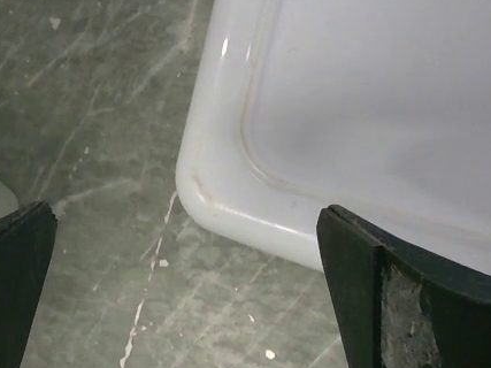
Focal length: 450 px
Input: From the tips of the fingers, how far is it to the white tub @ (378, 58)?
Output: 0.109 m
